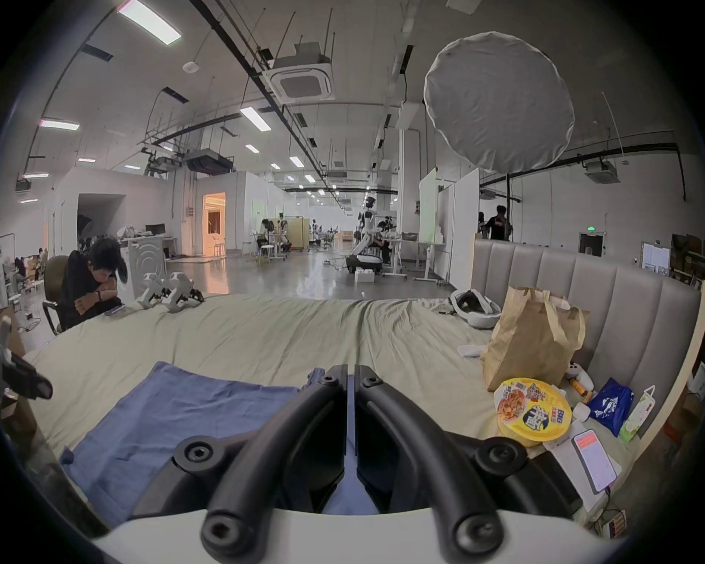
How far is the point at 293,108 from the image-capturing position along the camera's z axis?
15.994 ft

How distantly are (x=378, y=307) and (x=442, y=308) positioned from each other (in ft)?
1.017

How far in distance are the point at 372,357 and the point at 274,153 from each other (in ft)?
25.817

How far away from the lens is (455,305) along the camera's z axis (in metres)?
0.856

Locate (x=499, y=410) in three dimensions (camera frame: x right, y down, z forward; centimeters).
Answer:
(27.1, 23.7, 28.4)

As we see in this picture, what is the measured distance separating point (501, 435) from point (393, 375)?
0.968ft

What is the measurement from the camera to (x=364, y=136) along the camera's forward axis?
6.073 metres

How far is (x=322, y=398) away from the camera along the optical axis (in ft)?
0.250

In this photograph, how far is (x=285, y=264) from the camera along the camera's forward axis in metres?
5.101

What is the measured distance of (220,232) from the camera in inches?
245.50

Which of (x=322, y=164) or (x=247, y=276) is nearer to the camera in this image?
(x=247, y=276)

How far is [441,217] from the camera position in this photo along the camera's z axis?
3.724 m

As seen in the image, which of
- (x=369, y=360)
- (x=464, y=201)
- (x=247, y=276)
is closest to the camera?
(x=369, y=360)

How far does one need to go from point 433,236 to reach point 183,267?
5.979m

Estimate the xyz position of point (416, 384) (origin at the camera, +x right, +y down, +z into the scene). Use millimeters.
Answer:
(152, 243, 457)

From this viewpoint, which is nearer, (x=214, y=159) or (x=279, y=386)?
(x=279, y=386)

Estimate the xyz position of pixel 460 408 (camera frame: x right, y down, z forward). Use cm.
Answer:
(23.0, 26.9, 36.3)

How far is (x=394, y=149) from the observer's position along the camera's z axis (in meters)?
6.020

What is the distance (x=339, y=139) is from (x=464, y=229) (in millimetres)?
5779

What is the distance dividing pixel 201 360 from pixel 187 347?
10.4 centimetres

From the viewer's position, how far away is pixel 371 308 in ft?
3.148

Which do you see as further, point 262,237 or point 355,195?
point 355,195

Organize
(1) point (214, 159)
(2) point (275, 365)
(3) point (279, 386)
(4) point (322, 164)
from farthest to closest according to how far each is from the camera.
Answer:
(4) point (322, 164) → (1) point (214, 159) → (2) point (275, 365) → (3) point (279, 386)
